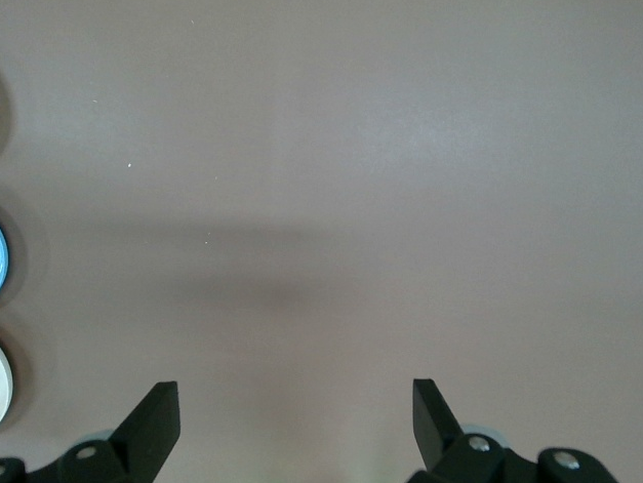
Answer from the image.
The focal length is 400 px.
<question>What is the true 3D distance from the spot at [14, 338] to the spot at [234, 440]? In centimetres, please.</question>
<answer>Approximately 39.9 cm.</answer>
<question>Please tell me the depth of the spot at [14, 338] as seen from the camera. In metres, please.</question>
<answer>Its depth is about 0.650 m.</answer>
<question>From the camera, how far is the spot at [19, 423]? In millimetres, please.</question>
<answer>Its depth is about 677 mm.</answer>
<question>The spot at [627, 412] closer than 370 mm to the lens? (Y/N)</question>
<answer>N</answer>
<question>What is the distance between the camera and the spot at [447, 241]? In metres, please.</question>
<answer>That's 0.568 m.</answer>
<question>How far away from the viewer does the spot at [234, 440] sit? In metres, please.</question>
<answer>Depth: 0.650 m.</answer>
